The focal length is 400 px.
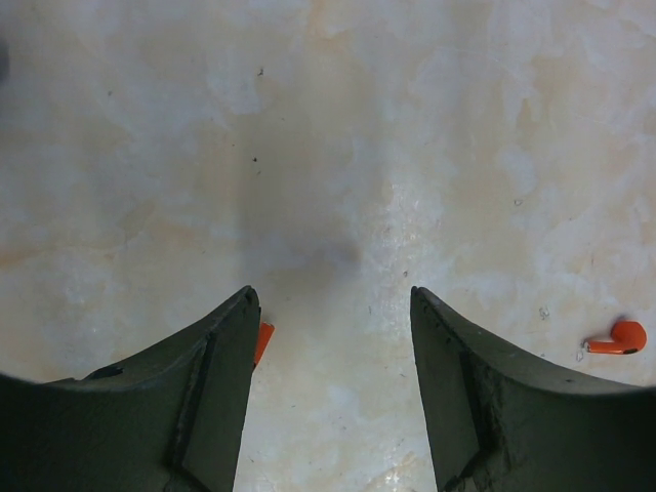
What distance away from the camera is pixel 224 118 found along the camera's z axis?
0.150 meters

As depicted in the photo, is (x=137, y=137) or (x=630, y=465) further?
(x=137, y=137)

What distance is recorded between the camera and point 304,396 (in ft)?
0.600

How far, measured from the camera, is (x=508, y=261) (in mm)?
194

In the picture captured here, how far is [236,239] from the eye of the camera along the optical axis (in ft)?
0.527

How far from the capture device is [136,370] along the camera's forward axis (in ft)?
0.249

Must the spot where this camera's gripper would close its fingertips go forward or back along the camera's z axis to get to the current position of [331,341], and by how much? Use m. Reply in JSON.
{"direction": "forward", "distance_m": 0.031}

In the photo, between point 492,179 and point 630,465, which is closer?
point 630,465

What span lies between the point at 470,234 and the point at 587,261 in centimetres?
7.2

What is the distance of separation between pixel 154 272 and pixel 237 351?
61 mm

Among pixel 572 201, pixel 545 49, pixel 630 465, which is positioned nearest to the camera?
pixel 630 465

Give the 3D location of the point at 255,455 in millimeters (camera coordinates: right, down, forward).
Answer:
(-36, 96, 183)

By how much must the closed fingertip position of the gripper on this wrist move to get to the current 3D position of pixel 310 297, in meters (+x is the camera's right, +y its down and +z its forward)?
(-0.011, 0.003, 0.024)

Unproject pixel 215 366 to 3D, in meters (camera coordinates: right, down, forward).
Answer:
(-0.028, 0.029, 0.095)

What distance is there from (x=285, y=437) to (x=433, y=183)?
134 mm

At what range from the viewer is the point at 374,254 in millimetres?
176

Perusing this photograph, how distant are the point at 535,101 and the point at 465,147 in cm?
3.9

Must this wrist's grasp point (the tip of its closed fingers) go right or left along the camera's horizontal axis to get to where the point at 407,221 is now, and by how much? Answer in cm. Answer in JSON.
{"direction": "right", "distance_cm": 3.2}

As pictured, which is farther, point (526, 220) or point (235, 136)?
point (526, 220)

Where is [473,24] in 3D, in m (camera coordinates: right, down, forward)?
(0.058, -0.092, 0.165)

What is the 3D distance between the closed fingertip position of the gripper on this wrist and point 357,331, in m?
0.039

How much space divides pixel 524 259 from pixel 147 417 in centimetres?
18.3

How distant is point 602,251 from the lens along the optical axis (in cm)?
20.6

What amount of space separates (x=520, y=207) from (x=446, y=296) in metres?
0.055

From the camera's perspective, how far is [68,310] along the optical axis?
5.95 inches

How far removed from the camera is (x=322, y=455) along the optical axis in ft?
0.629

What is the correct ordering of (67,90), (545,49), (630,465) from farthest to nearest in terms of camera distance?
(545,49) > (67,90) > (630,465)
